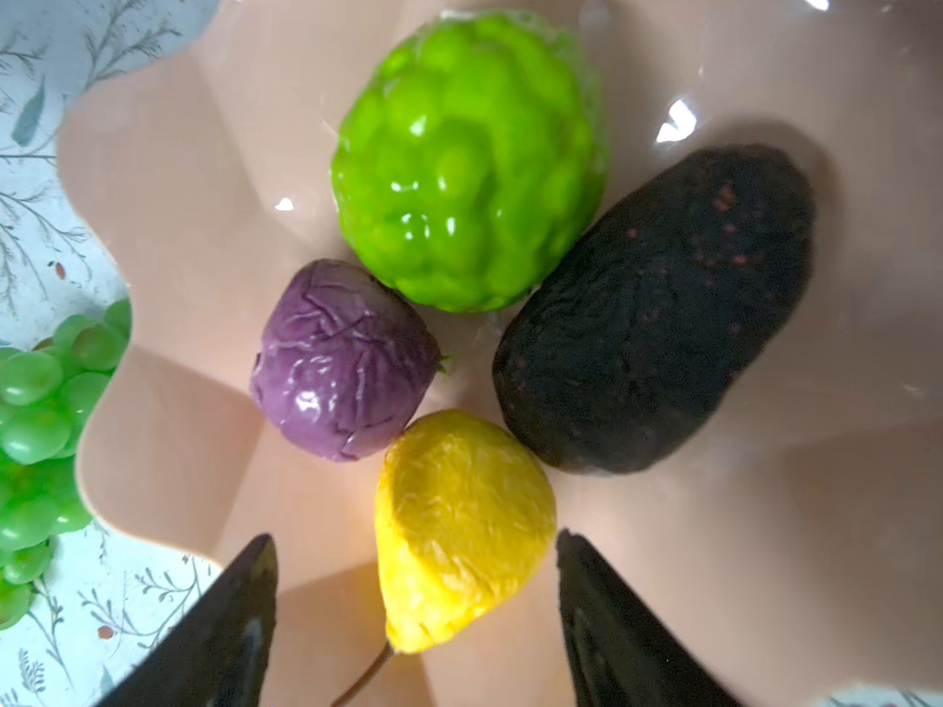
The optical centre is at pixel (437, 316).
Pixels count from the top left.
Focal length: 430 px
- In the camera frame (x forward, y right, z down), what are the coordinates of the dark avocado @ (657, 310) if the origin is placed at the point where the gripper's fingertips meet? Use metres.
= 0.001, 0.053, -0.051
